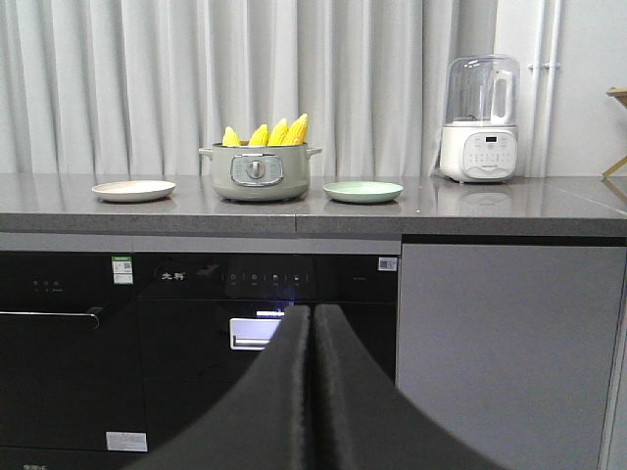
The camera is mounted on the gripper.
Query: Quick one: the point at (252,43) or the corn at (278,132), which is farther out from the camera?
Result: The point at (252,43)
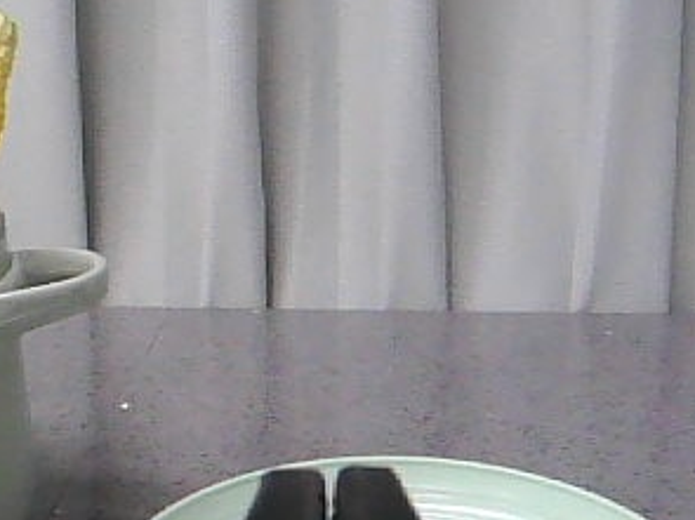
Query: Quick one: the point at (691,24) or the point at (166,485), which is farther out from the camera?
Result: The point at (691,24)
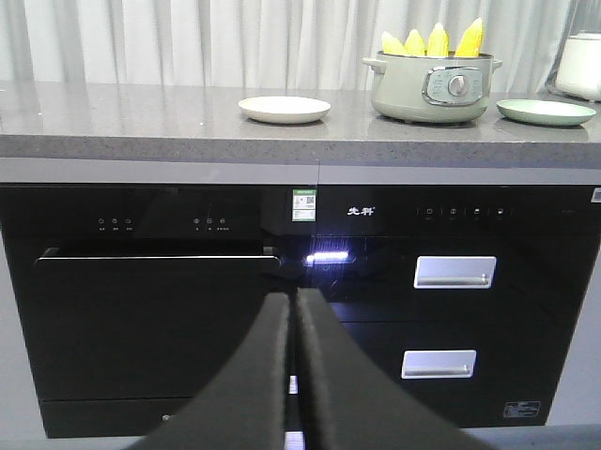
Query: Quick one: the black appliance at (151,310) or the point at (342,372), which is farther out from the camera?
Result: The black appliance at (151,310)
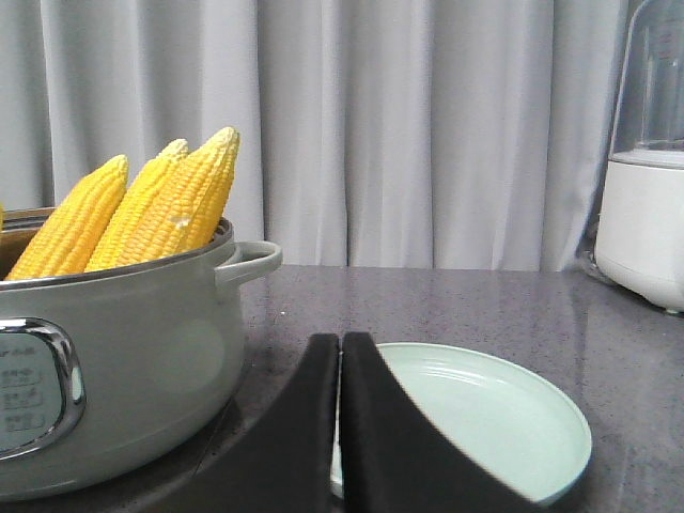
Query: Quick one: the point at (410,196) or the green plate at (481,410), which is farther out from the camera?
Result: The point at (410,196)
